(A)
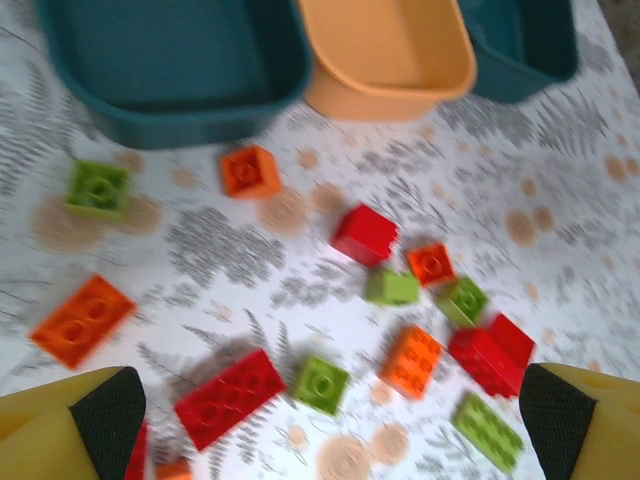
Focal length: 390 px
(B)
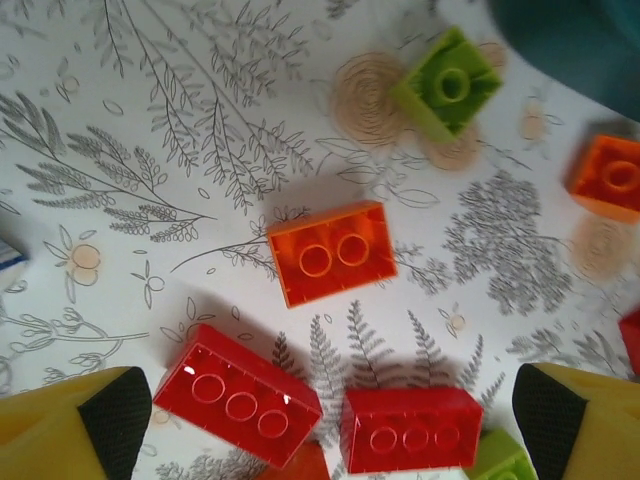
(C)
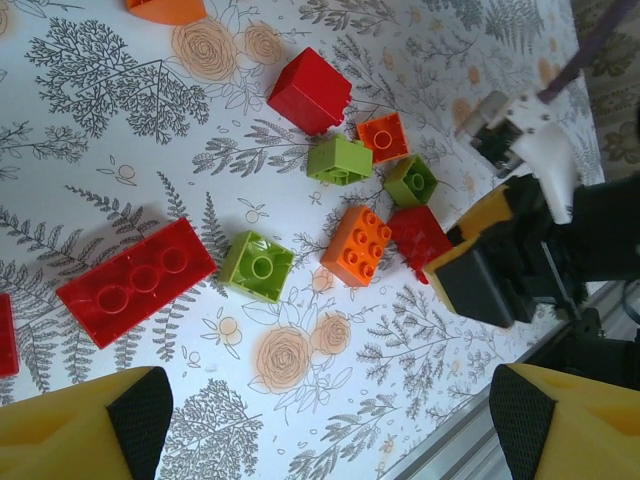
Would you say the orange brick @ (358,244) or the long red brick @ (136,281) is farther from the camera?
The more distant is the orange brick.
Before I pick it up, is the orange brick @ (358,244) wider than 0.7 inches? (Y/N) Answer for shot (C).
Y
